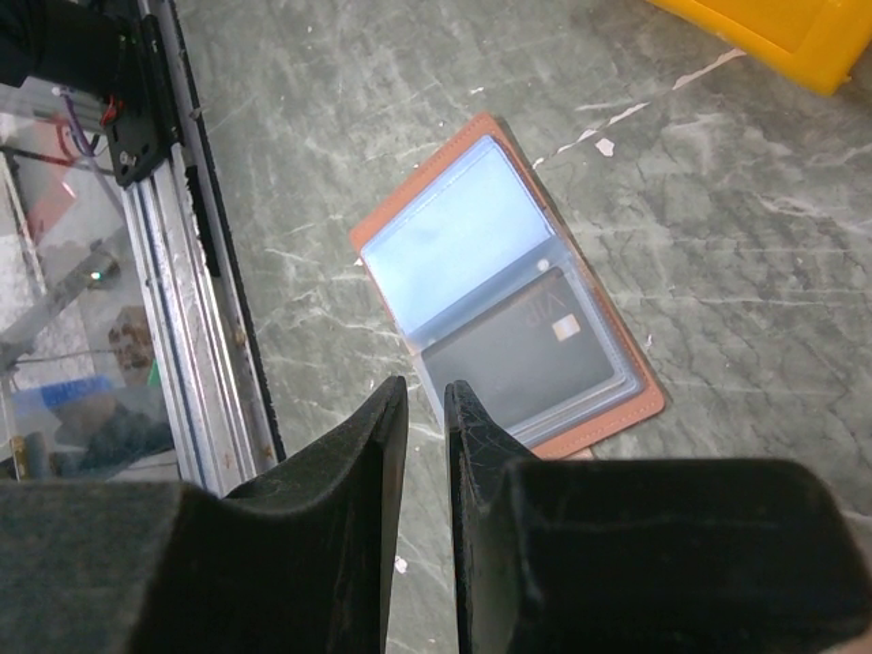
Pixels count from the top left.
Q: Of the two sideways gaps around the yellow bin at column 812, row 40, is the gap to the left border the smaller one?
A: no
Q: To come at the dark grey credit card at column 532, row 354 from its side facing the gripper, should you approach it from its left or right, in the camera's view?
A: left
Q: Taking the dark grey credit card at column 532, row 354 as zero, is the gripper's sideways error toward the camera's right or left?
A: left
